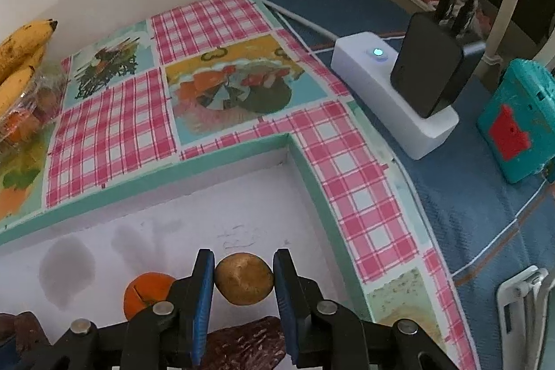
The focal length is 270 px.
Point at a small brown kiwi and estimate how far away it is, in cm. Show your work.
Pixel: (243, 275)
Edges: (226, 257), (261, 300)
Apparent size = √((261 − 226)² + (300 − 257)²) = 55 px
True size ≈ 2.4 cm
Depth = focal length × true size / apparent size = 270 × 2.4 / 55 = 11.8 cm
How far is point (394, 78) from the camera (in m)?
0.16
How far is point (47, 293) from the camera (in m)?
0.15
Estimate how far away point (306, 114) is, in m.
0.18
